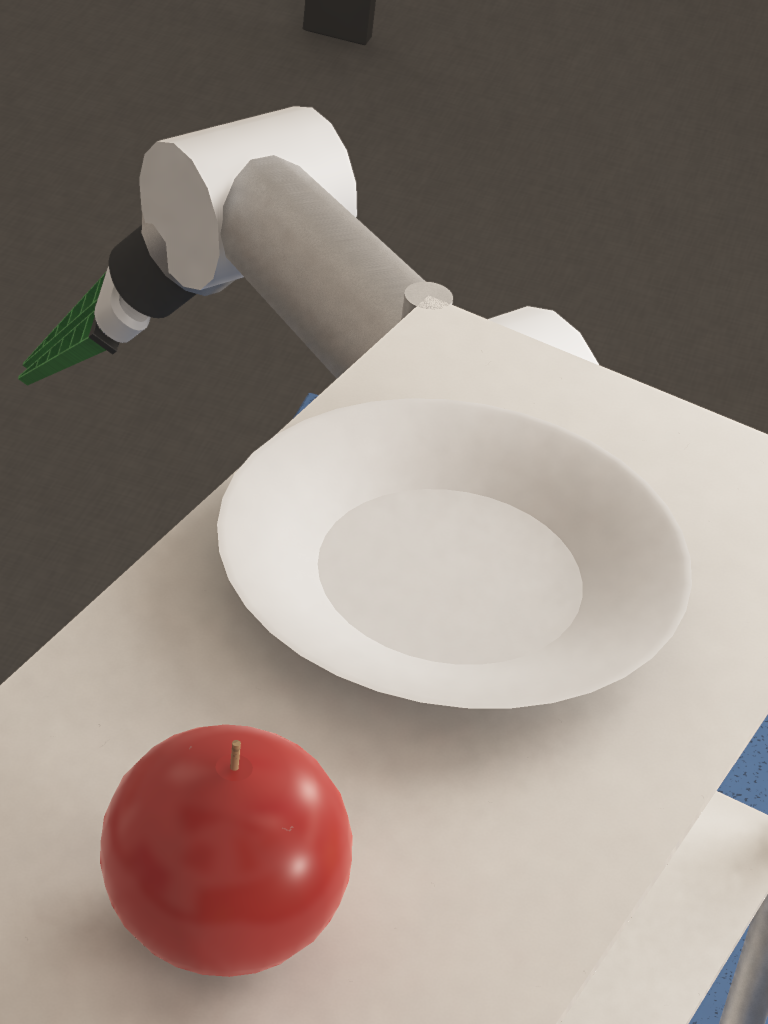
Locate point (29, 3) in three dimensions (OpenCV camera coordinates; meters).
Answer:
(-0.647, -0.928, 4.216)

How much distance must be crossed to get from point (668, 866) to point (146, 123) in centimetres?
305.5

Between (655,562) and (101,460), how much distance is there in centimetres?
240.2

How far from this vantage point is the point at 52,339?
1.763 metres

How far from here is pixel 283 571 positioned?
0.840 m

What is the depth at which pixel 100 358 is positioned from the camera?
339.3 centimetres

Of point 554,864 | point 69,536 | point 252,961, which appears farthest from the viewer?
point 69,536

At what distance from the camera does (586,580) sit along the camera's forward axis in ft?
2.833

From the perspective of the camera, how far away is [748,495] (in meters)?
0.922

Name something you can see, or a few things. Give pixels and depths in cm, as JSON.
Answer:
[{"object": "plate", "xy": [454, 553], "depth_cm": 86.9}]

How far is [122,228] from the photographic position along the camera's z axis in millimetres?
3669

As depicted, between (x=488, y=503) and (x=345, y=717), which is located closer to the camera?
(x=345, y=717)

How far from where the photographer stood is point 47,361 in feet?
5.713

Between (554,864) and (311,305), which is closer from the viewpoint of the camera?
(554,864)

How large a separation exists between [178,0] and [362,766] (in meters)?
3.672

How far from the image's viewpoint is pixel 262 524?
854 millimetres

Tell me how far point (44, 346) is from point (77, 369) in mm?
1610

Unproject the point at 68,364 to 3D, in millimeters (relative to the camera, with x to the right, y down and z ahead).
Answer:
(-237, -111, 1734)
